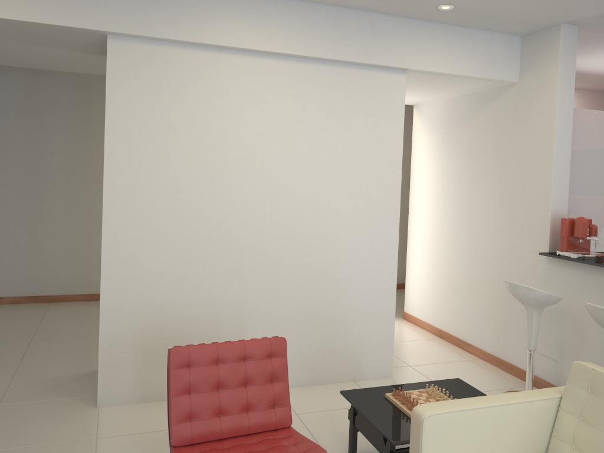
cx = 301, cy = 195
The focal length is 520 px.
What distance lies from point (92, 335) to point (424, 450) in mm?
4312

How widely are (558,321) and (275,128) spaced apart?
289 cm

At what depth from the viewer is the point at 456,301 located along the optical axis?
575 centimetres

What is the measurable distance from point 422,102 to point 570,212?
7.46 feet

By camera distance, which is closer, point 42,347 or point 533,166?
point 533,166

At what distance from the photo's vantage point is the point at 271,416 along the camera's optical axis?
2.98 meters

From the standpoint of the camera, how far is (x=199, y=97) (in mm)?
4041

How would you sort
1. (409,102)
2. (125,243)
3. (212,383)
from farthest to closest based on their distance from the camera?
(409,102) > (125,243) > (212,383)

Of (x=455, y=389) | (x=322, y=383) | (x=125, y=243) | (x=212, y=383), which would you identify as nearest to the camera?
(x=212, y=383)

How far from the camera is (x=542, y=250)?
15.2 feet

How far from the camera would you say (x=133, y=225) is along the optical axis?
3919mm

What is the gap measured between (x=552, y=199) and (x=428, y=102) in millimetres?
2263

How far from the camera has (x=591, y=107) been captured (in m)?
7.47

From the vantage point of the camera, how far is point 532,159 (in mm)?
4756

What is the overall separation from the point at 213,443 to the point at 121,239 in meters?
1.72

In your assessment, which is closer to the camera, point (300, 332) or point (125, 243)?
point (125, 243)

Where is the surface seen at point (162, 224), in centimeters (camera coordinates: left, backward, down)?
(107, -399, 22)

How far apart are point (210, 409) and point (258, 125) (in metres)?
2.21

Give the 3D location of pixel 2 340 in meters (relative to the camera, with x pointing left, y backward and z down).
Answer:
(3.06, -5.33, 1.47)

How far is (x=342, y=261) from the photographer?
4.51 m

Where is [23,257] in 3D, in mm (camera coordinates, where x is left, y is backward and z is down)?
(3607, -6773, 802)

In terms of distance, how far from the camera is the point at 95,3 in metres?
3.68

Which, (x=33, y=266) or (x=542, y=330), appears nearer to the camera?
(x=542, y=330)
